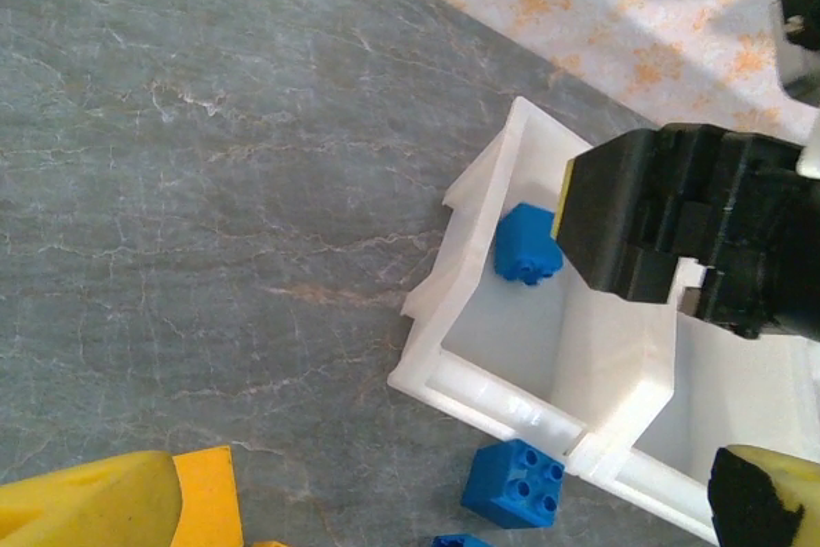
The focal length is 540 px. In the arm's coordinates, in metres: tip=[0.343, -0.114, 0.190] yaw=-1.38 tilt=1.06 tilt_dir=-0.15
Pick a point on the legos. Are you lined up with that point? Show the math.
Legos: at (513, 482)
Where the gripper would land if lowered vertically: (249, 530)
Error right in the image: about 0.117 m
Error up in the image: about 0.024 m
Image right, in the arm's axes = (cos(yaw), sin(yaw)) = (cos(-1.38), sin(-1.38)) = (0.190, -0.982)
Image up, in the arm's axes = (-sin(yaw), cos(yaw)) = (0.982, 0.190)
Move = error right * image right + error up * image up = 0.117 * (0.190, -0.982) + 0.024 * (0.982, 0.190) = (0.046, -0.110) m
Goal = tip + move = (0.343, -0.114) + (0.046, -0.110) = (0.389, -0.224) m
Distance to move = sqrt(0.046^2 + (-0.110)^2) = 0.119 m
Lined up (within 0.02 m)? 0.119 >= 0.02, so no
